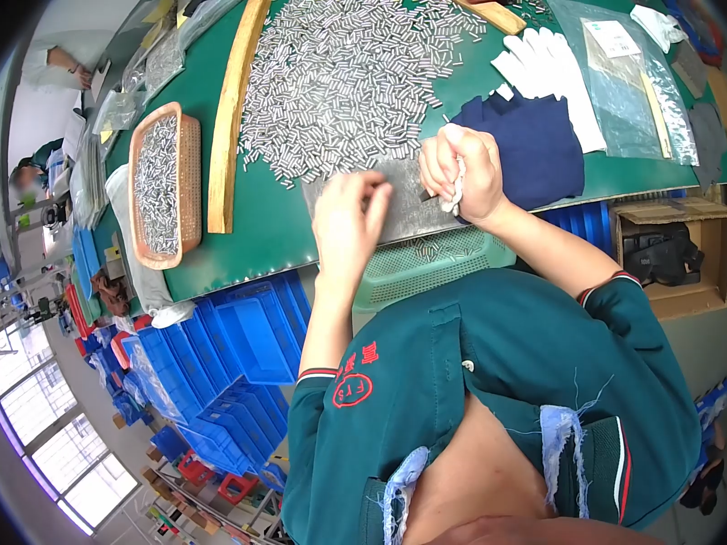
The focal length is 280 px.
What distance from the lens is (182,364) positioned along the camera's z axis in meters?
0.903

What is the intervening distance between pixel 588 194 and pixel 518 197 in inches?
4.40

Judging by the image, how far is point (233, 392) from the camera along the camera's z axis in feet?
4.712

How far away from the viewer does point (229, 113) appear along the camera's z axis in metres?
0.342

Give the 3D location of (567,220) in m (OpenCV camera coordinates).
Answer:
(0.580, -0.155, 0.631)

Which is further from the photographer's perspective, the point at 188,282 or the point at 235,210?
the point at 188,282

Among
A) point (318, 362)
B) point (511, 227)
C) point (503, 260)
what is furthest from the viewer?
point (503, 260)

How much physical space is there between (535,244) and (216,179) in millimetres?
443

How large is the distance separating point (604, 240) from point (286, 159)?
631 millimetres

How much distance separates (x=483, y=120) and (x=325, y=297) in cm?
27.5

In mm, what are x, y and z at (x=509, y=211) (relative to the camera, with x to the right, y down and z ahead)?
(137, -59, 233)

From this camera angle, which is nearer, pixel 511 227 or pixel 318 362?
pixel 511 227

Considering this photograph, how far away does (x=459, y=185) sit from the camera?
0.217m

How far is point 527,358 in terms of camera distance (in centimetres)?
16.1

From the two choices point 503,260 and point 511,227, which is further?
point 503,260

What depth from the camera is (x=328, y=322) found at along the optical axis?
0.317 m

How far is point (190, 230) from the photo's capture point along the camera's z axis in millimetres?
407

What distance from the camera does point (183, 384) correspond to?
2.887 feet

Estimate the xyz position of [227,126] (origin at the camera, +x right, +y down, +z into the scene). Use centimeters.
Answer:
(-21.2, -22.6, 35.0)

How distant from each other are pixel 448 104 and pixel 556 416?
1.063 feet

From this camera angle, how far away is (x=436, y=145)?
0.685 ft

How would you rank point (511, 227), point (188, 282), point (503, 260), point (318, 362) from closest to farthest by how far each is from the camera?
point (511, 227), point (318, 362), point (503, 260), point (188, 282)

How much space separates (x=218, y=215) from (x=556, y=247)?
0.460 m
